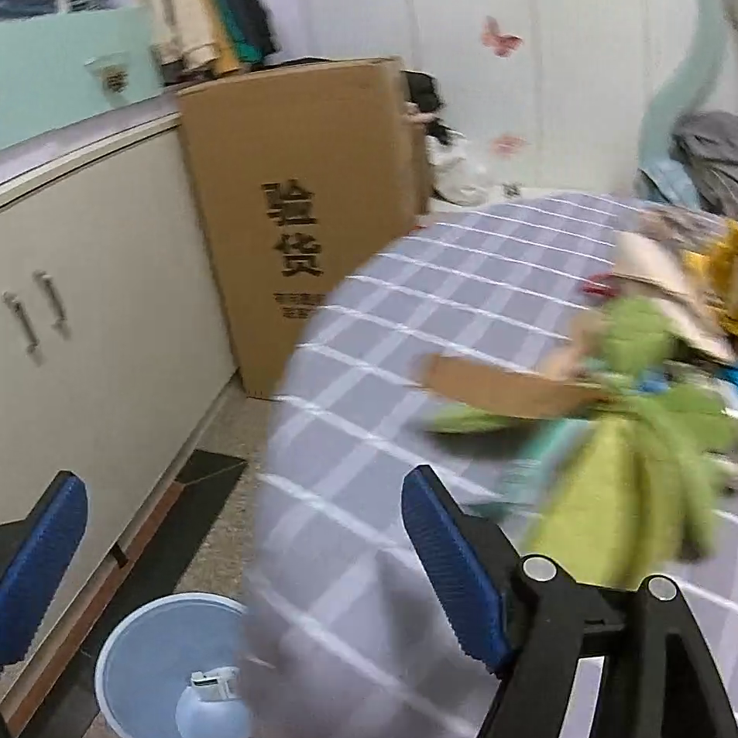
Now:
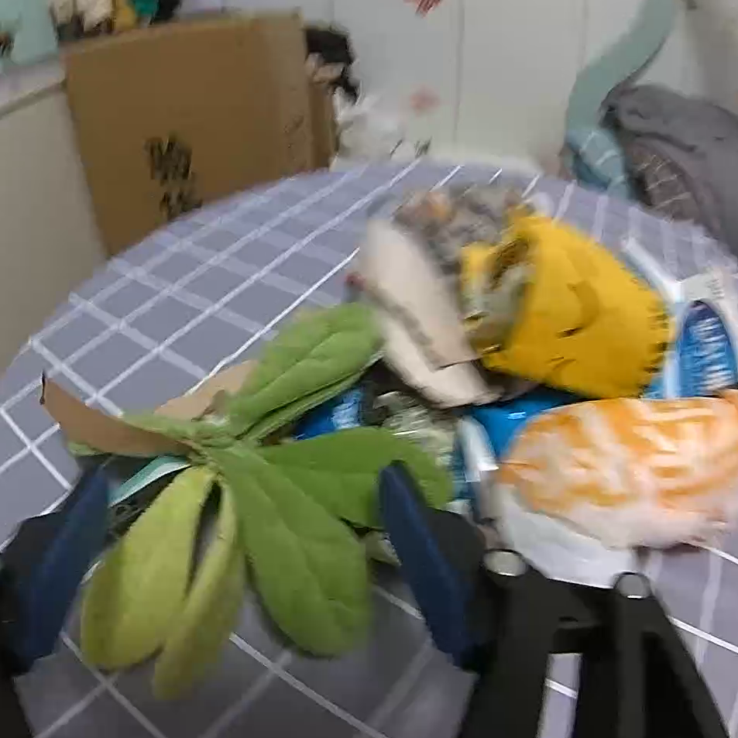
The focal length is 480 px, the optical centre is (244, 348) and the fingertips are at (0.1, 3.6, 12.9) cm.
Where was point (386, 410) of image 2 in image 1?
[672, 376]
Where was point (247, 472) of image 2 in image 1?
[658, 415]
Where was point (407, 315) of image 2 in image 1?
[680, 299]
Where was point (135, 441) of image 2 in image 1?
[549, 401]
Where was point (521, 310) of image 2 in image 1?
out of view
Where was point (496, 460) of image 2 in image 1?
out of view
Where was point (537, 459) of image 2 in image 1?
out of view
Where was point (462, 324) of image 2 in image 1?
[707, 306]
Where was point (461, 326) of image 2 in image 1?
[708, 308]
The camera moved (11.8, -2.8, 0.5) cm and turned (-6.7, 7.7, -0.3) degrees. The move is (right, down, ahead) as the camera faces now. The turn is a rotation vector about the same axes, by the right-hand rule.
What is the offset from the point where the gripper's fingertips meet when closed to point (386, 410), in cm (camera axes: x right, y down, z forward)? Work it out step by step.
Same point in image 1: (672, 376)
Lens distortion: too large to triangulate
Depth ≈ 16.3 cm
Right of the camera ≈ 5.0 cm
Down from the camera ≈ 2.2 cm
Offset = (right, down, depth) - fingertips = (5.0, 2.2, 16.3) - (0.1, 3.6, 12.9) = (4.9, -1.4, 3.4) cm
Between the fingers? no
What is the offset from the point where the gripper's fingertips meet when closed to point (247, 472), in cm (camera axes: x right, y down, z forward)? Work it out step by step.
Same point in image 1: (658, 415)
Lens distortion: too large to triangulate
Depth ≈ 13.0 cm
Right of the camera = (x - centre x) · depth / focal length = (247 - 244) · 13.0 / 480 = 0.1 cm
Down from the camera = (y - centre y) · depth / focal length = (472 - 348) · 13.0 / 480 = 3.4 cm
Offset = (right, down, depth) - fingertips = (0.1, 3.4, 13.0) - (0.1, 3.6, 12.9) = (0.0, -0.2, 0.1) cm
Between the fingers? yes
